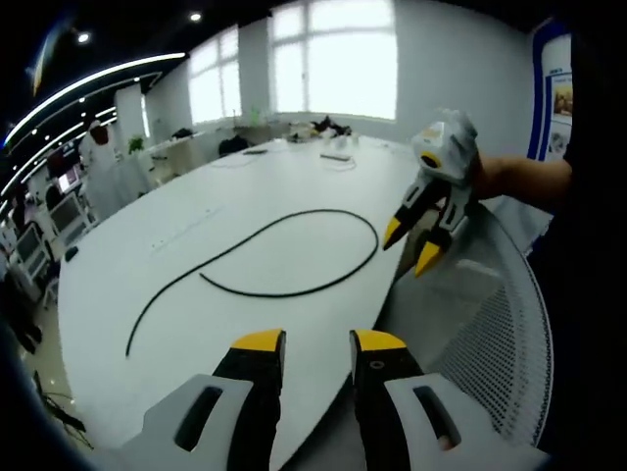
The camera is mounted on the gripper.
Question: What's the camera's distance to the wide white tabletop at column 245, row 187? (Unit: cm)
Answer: I'd estimate 77.0 cm.

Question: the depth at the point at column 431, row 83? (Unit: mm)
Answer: Depth: 1433 mm.

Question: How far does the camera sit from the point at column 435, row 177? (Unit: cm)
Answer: Looks like 23.7 cm.

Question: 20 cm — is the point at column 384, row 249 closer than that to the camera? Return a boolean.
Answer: false

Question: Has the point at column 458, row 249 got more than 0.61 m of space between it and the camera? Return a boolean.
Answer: false

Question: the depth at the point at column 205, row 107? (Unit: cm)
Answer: About 264.1 cm from the camera.

